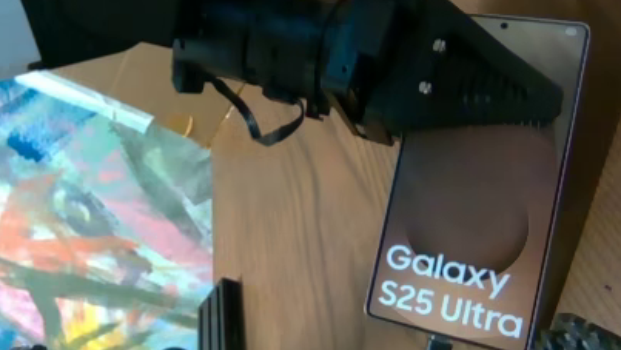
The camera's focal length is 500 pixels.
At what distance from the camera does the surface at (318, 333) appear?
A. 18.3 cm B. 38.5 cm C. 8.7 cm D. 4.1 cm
B.
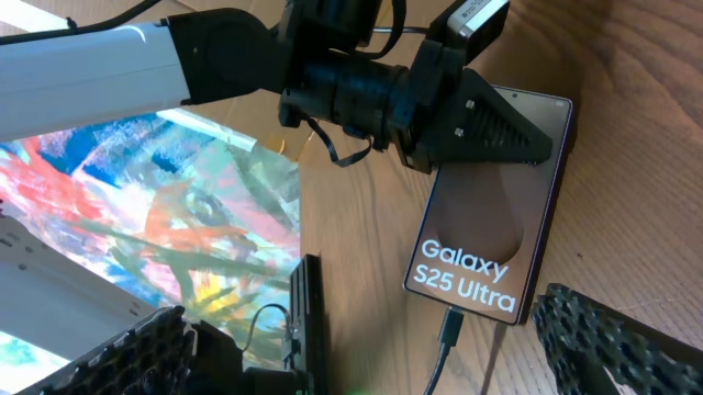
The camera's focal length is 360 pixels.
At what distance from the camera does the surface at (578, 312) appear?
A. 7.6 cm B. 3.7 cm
A.
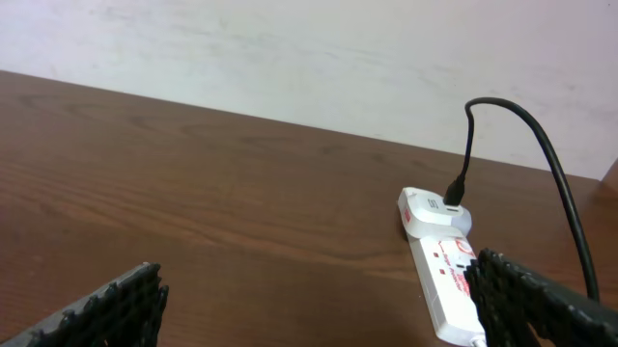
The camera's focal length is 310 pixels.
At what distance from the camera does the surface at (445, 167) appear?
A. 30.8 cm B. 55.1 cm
B.
